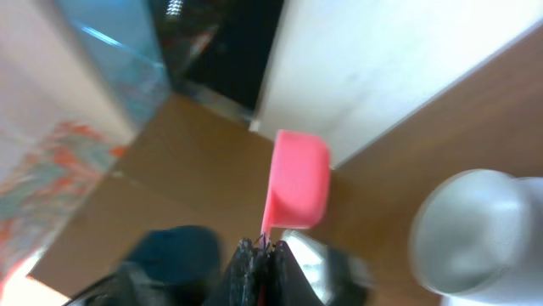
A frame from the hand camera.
In this photo, of the spot at pixel (297, 181) and the spot at pixel (58, 138), the more distant one is the spot at pixel (58, 138).
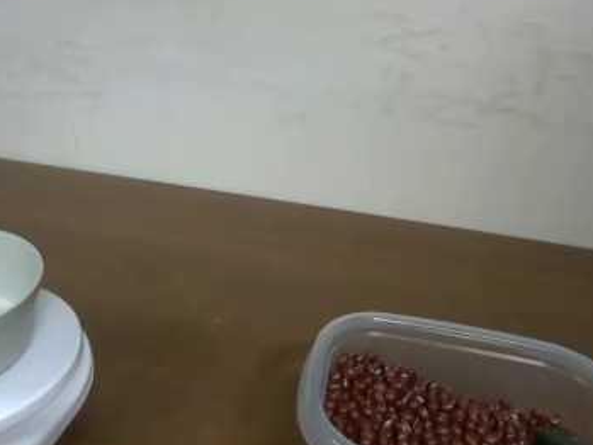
In this photo, of the spot at pixel (123, 199) and the spot at pixel (563, 413), the more distant one is the spot at pixel (123, 199).
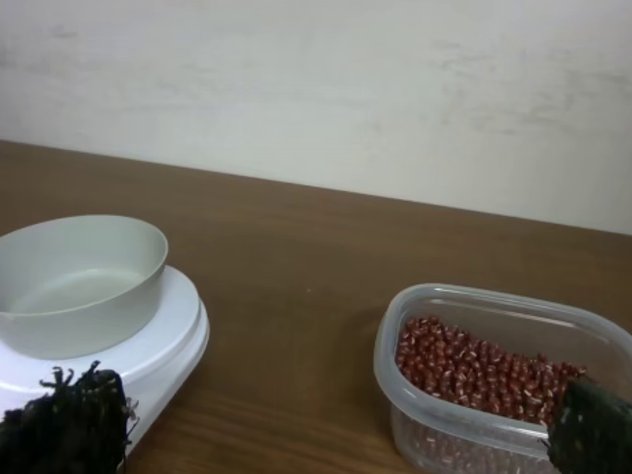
In this photo, of the spot at pixel (503, 440) and the spot at pixel (449, 366), the more distant one is the spot at pixel (449, 366).
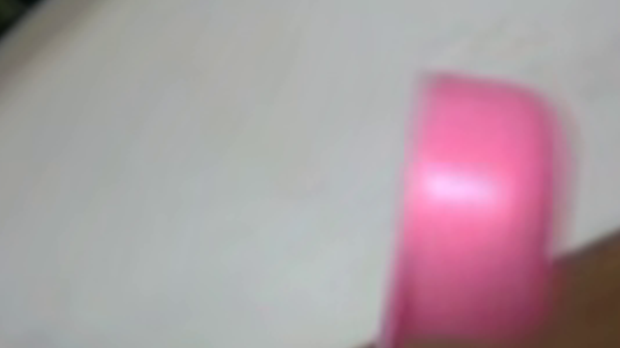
In this photo, of the spot at pixel (595, 198) and the spot at pixel (163, 291), the more distant one is the spot at pixel (163, 291).
